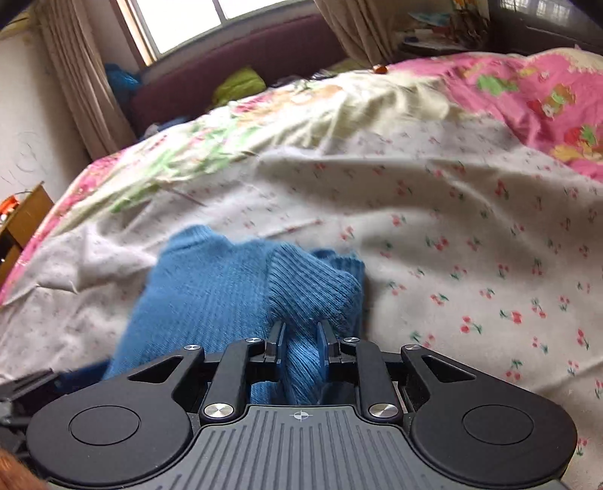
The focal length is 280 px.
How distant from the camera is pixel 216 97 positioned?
5.277 feet

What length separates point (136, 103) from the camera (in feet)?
5.55

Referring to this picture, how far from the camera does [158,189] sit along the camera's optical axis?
0.45 meters

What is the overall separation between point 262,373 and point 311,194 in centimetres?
25.9

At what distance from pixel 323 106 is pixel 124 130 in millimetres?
2067

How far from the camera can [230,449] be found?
4.3cm

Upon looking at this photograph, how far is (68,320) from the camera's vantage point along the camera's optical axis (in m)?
0.31

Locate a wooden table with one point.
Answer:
[22, 222]

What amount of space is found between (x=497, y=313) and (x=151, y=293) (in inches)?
10.36

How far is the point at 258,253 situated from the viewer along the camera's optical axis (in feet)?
0.71

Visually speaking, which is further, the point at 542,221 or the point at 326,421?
the point at 542,221

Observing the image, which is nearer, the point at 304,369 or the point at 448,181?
the point at 304,369

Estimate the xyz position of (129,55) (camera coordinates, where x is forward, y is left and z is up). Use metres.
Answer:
(1.484, 1.375, 1.635)

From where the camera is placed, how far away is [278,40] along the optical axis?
142.9 centimetres

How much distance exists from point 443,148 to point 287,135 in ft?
0.83

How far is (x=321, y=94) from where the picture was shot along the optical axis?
62.3 centimetres

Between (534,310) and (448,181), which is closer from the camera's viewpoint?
(534,310)

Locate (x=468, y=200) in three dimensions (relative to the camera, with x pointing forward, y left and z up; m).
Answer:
(0.212, -0.146, 0.051)
